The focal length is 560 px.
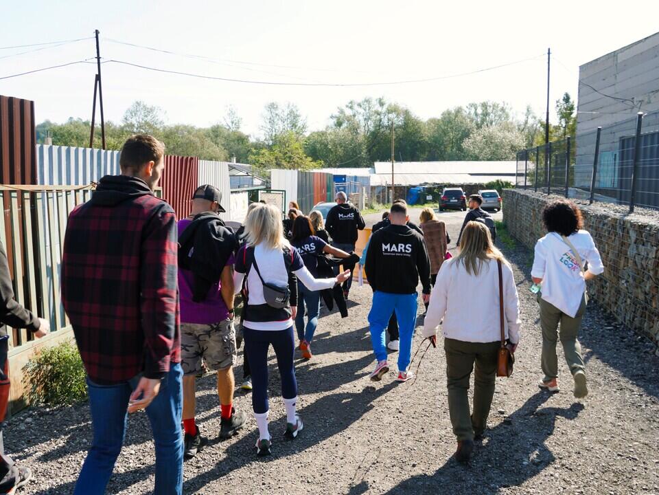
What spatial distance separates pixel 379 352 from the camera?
5.84 m

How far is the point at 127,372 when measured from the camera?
101 inches

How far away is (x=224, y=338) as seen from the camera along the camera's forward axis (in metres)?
4.39

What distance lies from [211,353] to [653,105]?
18370mm

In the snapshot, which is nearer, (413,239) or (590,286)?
(413,239)

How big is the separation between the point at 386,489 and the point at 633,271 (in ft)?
17.0

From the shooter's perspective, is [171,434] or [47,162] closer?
[171,434]

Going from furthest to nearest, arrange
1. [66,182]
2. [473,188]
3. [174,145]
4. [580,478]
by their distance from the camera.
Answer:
[174,145], [473,188], [66,182], [580,478]

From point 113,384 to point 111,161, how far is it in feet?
17.6

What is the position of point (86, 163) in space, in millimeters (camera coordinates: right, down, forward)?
(-2932, -1015, 6708)

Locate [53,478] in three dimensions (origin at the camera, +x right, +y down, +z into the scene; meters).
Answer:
(-1.95, 1.63, 3.92)

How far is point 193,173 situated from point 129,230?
7.52 metres

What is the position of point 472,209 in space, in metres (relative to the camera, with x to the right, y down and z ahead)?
(2.43, -0.65, 9.60)

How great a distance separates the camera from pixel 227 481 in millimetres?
3893

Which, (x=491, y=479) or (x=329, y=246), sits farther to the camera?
(x=329, y=246)

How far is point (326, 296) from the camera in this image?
23.6 ft

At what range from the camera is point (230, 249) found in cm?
431

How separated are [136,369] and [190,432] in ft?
6.39

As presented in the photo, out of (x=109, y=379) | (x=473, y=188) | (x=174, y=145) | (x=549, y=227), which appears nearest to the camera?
(x=109, y=379)

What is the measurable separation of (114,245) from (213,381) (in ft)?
12.3

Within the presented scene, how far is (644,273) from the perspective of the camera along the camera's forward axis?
6.97 m

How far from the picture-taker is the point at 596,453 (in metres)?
4.22

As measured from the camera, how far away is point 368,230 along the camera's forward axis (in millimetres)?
11337
